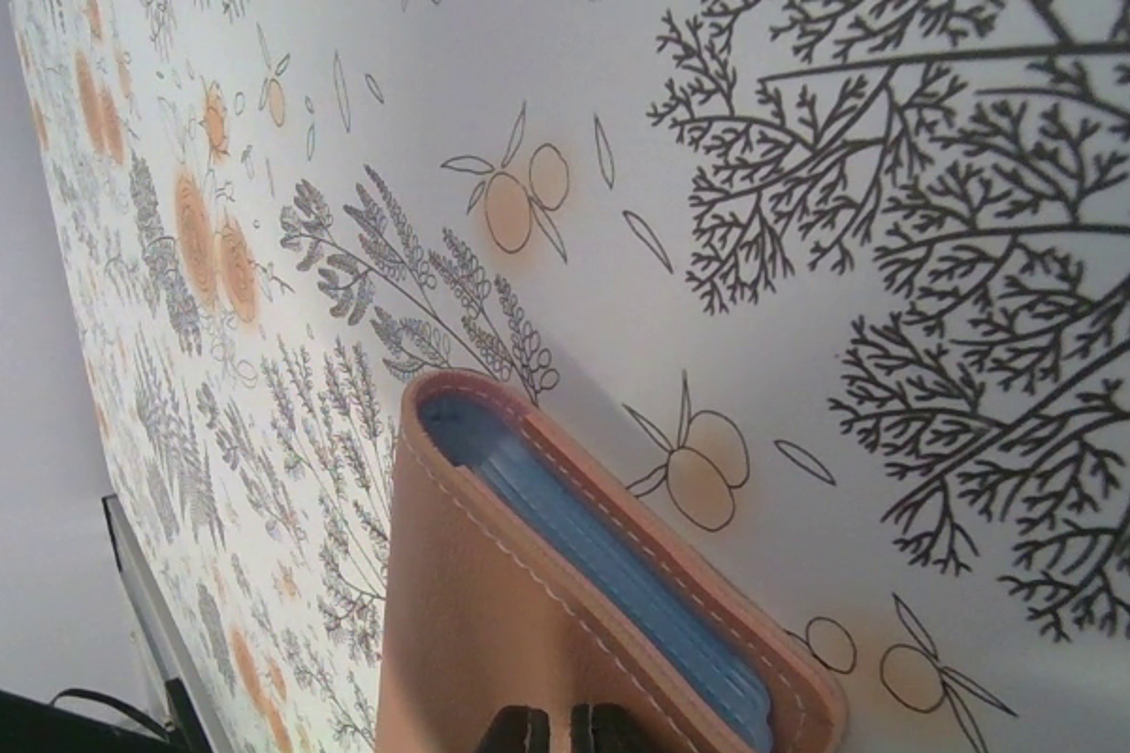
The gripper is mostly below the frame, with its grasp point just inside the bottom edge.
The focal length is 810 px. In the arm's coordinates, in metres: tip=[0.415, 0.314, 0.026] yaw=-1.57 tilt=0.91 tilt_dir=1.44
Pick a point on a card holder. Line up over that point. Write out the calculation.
Card holder: at (562, 610)
Where the gripper would land: (683, 689)
Gap right in the image ≈ -0.004 m
Gap up in the image ≈ 0.015 m
Image right, in the arm's axes = (cos(yaw), sin(yaw)) = (cos(-1.57), sin(-1.57)) = (0.001, -1.000)
Image up, in the arm's axes = (-sin(yaw), cos(yaw)) = (1.000, 0.001)
Move = gap right × image right + gap up × image up = -0.004 × (0.001, -1.000) + 0.015 × (1.000, 0.001) = (0.015, 0.004) m
New position = tip + move = (0.415, 0.314) + (0.015, 0.004) = (0.430, 0.318) m
Distance to move = √(0.015² + 0.004²) = 0.016 m
Lined up already (within 0.02 m)? 0.016 < 0.02, so yes
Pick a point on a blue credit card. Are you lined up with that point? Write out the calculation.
Blue credit card: at (479, 443)
Where the gripper would land: (683, 689)
Gap right in the image ≈ -0.032 m
Gap up in the image ≈ 0.027 m
Image right, in the arm's axes = (cos(yaw), sin(yaw)) = (cos(-1.57), sin(-1.57)) = (0.001, -1.000)
Image up, in the arm's axes = (-sin(yaw), cos(yaw)) = (1.000, 0.001)
Move = gap right × image right + gap up × image up = -0.032 × (0.001, -1.000) + 0.027 × (1.000, 0.001) = (0.027, 0.032) m
New position = tip + move = (0.415, 0.314) + (0.027, 0.032) = (0.442, 0.346) m
Distance to move = √(0.027² + 0.032²) = 0.042 m
Lined up (within 0.02 m)? 0.042 ≥ 0.02, so no
